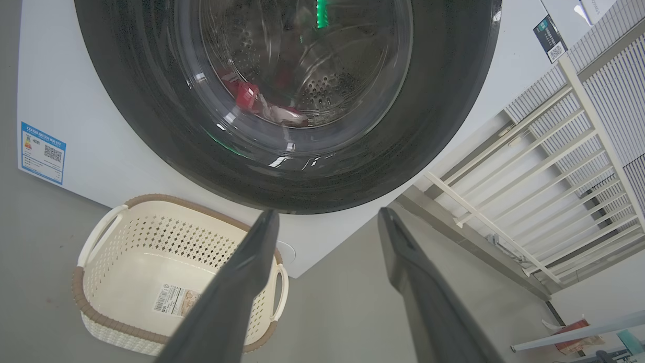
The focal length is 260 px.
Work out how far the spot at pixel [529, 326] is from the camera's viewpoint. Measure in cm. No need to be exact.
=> 173 centimetres
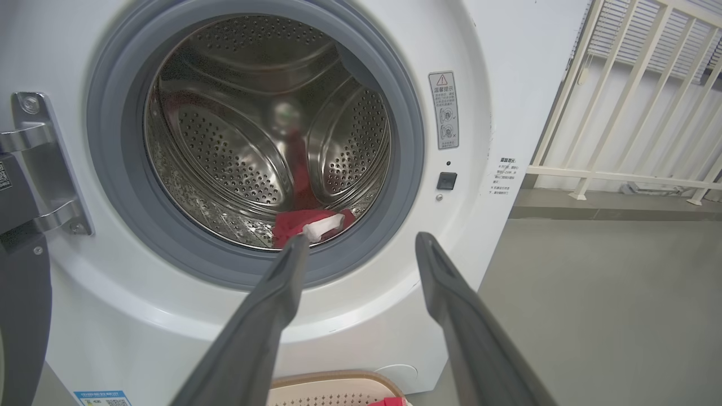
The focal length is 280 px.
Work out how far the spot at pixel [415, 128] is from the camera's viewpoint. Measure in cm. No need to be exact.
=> 30 centimetres
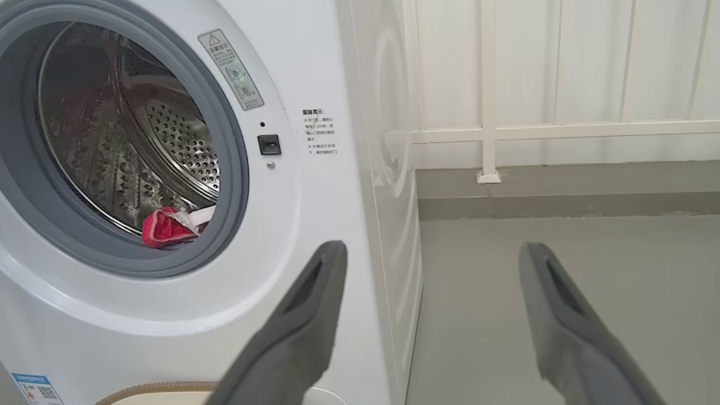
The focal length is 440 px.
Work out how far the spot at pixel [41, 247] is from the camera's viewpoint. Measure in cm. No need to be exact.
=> 63 centimetres
